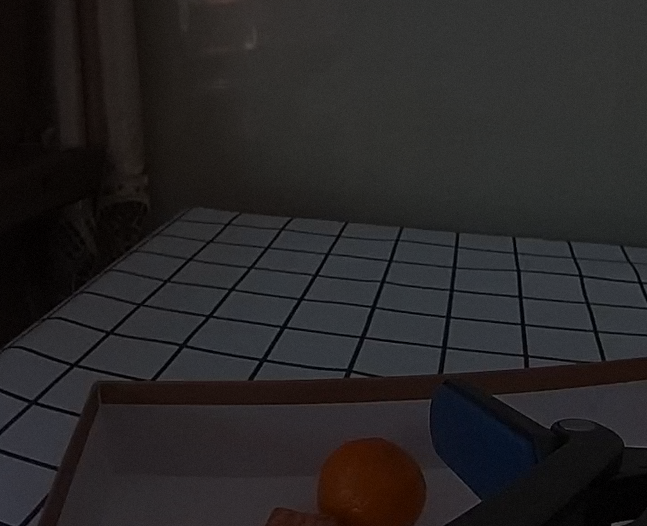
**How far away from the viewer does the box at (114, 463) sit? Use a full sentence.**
In this image, the depth of the box at (114, 463) is roughly 25.8cm.

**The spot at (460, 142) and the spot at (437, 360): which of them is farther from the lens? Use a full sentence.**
Between the spot at (460, 142) and the spot at (437, 360), the more distant from the lens is the spot at (460, 142).

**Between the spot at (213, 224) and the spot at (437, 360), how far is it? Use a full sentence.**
A string stretched from the spot at (437, 360) to the spot at (213, 224) would measure 27.2cm.

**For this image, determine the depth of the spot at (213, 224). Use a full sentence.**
In this image, the depth of the spot at (213, 224) is roughly 57.7cm.

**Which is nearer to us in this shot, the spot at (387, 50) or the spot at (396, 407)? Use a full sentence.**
Depth-wise, of the spot at (387, 50) and the spot at (396, 407), the nearer is the spot at (396, 407).

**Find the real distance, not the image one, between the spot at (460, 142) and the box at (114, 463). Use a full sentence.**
In the real scene, the spot at (460, 142) and the box at (114, 463) are separated by 42.7cm, point to point.

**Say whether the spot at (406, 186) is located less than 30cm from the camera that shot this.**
No.

